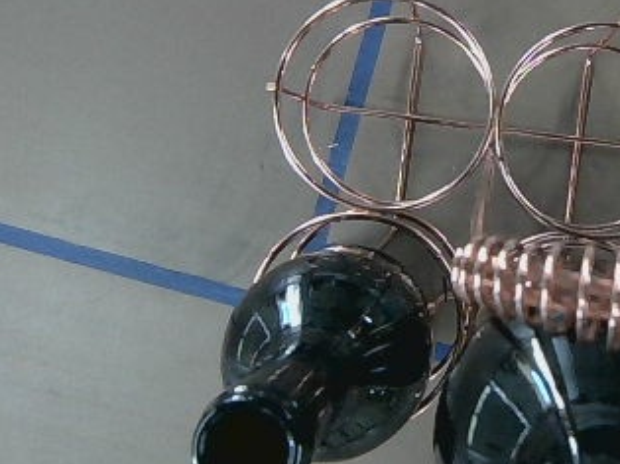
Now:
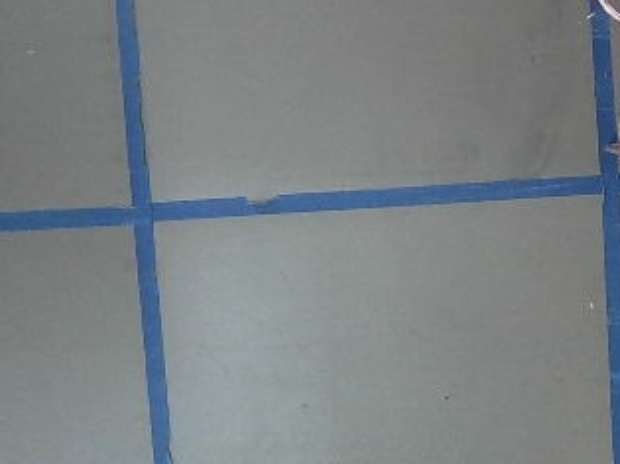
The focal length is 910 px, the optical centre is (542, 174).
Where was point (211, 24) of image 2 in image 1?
out of view
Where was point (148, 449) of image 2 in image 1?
out of view
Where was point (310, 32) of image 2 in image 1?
[54, 68]
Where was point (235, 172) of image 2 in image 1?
out of view
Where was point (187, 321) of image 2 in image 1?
out of view
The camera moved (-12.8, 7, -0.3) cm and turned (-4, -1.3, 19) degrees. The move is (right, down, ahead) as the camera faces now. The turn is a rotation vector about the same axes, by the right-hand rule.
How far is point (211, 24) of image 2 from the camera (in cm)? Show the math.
In image 1: out of view, so can't triangulate
Depth ≈ 46.9 cm
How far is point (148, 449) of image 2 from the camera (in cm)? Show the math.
In image 1: out of view, so can't triangulate
Depth ≈ 48.5 cm
